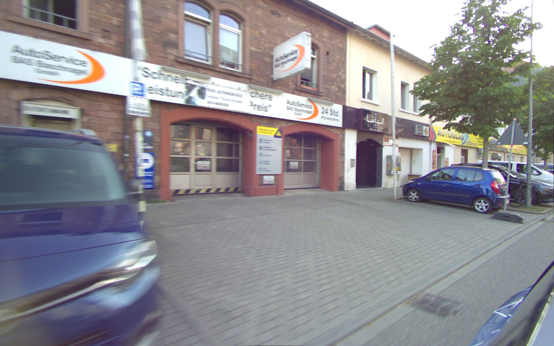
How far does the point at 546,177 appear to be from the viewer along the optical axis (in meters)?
12.8

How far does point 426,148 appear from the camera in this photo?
18.8 meters

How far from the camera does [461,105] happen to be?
1148cm

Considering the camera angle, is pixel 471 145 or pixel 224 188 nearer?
pixel 224 188

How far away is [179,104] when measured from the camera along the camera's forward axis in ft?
29.5

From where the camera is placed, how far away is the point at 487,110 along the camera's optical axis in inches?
459

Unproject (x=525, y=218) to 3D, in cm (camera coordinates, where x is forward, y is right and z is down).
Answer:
(840, 739, 139)

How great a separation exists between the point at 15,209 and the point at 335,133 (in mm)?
12570

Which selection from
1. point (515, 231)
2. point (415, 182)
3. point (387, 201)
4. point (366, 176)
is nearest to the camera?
point (515, 231)

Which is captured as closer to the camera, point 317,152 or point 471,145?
point 317,152

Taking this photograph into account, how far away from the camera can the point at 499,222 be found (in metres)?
8.02

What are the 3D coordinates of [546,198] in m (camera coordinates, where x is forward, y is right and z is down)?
(11.89, 11.33, 1.15)

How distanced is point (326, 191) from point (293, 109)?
378cm

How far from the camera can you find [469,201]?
33.2 feet

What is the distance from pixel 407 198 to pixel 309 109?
214 inches

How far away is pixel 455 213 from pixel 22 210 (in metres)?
10.2

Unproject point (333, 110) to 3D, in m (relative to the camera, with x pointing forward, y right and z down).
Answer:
(13.03, 2.76, -2.61)

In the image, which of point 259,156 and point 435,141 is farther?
point 435,141

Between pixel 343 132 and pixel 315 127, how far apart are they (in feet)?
6.31

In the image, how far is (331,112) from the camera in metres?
13.0

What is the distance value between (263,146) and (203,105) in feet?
9.10

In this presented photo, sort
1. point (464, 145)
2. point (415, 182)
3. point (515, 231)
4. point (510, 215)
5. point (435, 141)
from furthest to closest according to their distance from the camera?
point (464, 145), point (435, 141), point (415, 182), point (510, 215), point (515, 231)

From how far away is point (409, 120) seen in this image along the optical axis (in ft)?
56.1
